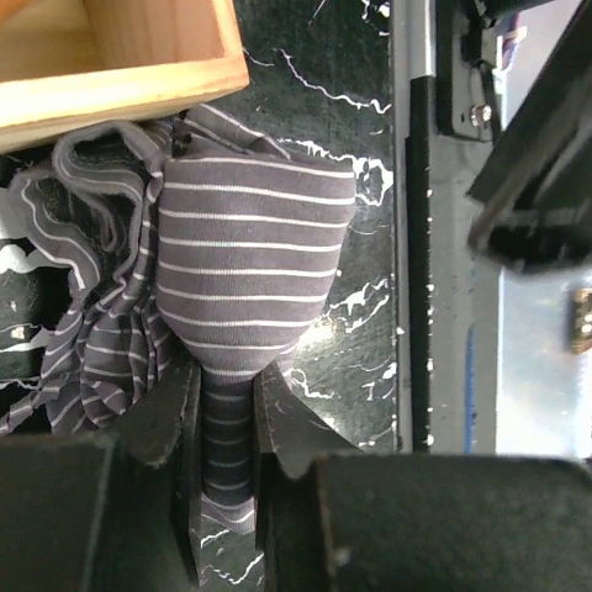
Hey, is the striped cloth @ (223,227) within 3 centimeters of your fingertips right now? (Y/N) N.
How far must I translate sideways so my jaws align with the pale wooden compartment tray @ (69,64) in cm? Left: 4.3 centimeters.
How far to go forward till I'm level with the pale wooden compartment tray @ (69,64) in cm? Around 4.9 centimeters.
